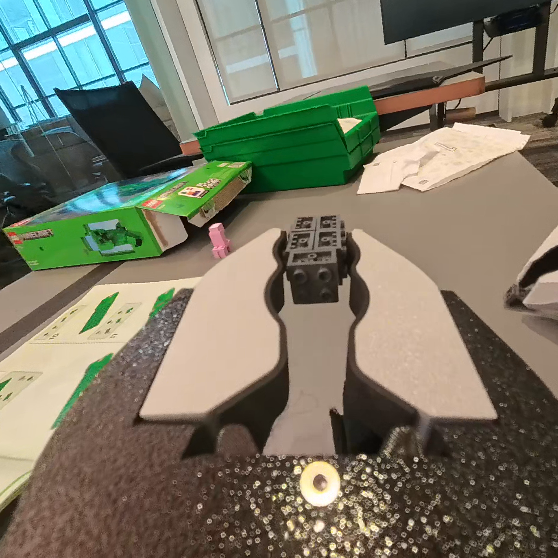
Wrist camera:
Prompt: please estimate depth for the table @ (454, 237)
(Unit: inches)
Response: 12.0 in.

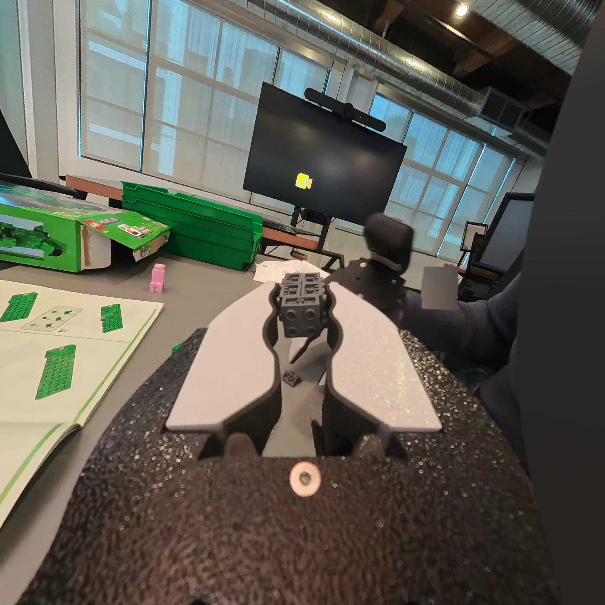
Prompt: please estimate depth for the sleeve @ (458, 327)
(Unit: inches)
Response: 14.8 in.

